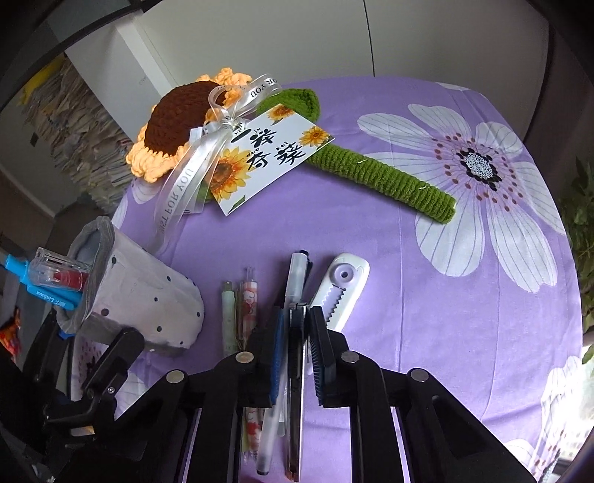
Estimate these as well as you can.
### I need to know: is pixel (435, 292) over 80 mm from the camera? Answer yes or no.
yes

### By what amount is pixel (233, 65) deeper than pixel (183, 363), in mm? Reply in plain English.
About 264 mm.

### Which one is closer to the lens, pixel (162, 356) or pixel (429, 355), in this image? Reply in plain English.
Pixel (429, 355), by the look of it.

